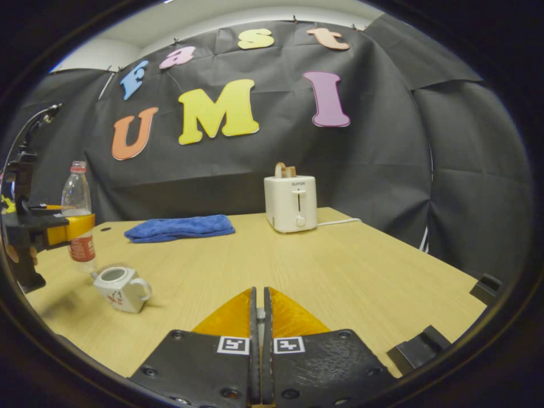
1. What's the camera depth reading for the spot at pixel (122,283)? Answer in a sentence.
Along the camera's viewing axis, the spot at pixel (122,283) is 14.4cm out.
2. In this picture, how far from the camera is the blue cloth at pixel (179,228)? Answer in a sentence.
The range from the camera to the blue cloth at pixel (179,228) is 48.2cm.
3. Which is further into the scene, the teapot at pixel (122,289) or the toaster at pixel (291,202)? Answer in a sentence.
Of the teapot at pixel (122,289) and the toaster at pixel (291,202), the more remote from the camera is the toaster.
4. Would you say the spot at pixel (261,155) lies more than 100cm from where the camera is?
No.
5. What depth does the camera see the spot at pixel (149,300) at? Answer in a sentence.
The distance between the lens and the spot at pixel (149,300) is 18.5cm.
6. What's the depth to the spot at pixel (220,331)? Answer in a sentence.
The distance between the camera and the spot at pixel (220,331) comes out to 7.4cm.
